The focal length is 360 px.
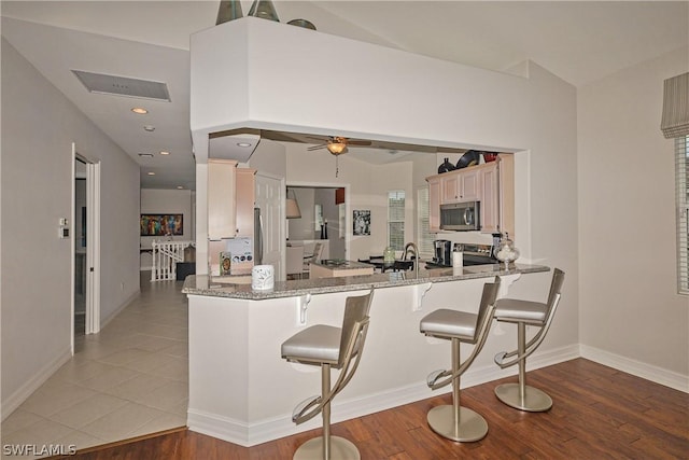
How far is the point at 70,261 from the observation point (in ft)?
12.3

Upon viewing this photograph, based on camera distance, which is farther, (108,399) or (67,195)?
(67,195)

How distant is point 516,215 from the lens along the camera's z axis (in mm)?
3613

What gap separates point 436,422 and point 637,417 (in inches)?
58.2

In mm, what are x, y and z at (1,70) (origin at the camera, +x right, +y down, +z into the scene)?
(-2429, -1129, 2537)

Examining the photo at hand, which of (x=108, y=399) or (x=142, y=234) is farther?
(x=142, y=234)

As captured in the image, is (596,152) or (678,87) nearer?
(678,87)

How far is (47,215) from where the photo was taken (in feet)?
10.7

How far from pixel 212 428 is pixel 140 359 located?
6.12 ft

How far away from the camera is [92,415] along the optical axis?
2.63m

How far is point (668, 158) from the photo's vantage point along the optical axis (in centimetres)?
307

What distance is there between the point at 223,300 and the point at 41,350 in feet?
6.96

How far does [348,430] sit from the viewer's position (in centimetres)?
245

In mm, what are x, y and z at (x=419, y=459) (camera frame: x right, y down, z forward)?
(447, 1370, 2141)

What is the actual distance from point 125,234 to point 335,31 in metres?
4.98

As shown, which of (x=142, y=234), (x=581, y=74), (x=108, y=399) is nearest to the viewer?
(x=108, y=399)

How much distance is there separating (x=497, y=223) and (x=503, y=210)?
1.15 ft

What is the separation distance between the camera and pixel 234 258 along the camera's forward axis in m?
4.70

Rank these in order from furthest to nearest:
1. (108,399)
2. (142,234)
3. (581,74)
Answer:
(142,234) → (581,74) → (108,399)

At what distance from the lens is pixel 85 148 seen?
4230 millimetres

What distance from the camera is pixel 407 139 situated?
288 cm

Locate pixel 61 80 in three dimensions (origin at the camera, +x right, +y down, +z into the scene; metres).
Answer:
(-2.56, -1.35, 3.24)

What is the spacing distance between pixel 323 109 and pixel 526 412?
267 cm
